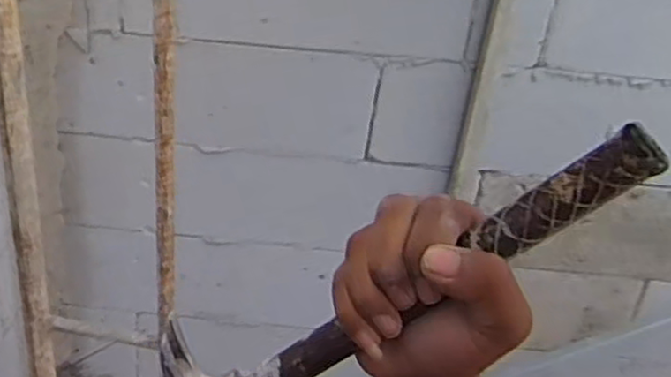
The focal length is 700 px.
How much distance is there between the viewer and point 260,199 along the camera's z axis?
142.8 cm

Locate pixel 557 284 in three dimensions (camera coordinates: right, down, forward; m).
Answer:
(0.485, 0.214, 1.616)

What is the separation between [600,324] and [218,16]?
3.470 feet

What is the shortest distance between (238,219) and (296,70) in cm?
33.5

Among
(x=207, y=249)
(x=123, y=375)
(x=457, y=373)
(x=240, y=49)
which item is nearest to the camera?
(x=457, y=373)

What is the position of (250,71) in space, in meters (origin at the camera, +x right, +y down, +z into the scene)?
(-0.163, -0.221, 1.319)

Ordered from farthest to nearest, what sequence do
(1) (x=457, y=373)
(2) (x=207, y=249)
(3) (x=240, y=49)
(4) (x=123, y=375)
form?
(4) (x=123, y=375), (2) (x=207, y=249), (3) (x=240, y=49), (1) (x=457, y=373)

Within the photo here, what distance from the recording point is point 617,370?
1680mm

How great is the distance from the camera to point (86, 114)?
1.344m

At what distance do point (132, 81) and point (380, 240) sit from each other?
3.543 feet

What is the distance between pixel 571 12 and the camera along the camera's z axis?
130.8cm

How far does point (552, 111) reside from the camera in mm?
1394

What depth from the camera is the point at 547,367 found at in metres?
1.736

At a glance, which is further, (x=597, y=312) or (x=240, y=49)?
(x=597, y=312)

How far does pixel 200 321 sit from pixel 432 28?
0.796m

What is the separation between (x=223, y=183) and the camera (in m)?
1.413

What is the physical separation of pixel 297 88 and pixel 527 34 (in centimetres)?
42.0

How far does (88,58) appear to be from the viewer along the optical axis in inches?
50.38

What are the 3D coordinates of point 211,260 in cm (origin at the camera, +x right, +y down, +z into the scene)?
(-26.9, 15.6, 148.8)

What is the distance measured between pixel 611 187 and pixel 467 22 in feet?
3.461

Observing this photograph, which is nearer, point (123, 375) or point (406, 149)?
point (406, 149)

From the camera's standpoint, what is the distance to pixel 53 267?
1.524m

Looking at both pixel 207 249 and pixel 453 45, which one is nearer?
pixel 453 45
